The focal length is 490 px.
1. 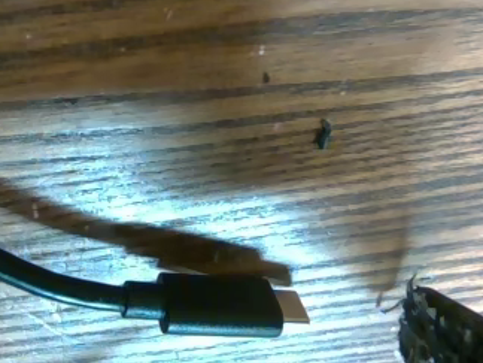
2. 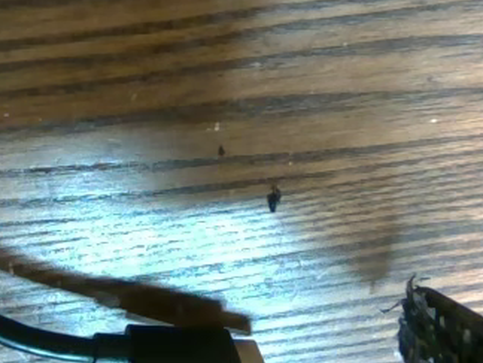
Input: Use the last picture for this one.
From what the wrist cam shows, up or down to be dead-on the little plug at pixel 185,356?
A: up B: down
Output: B
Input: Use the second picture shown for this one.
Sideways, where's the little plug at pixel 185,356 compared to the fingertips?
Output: right: 0.4 cm
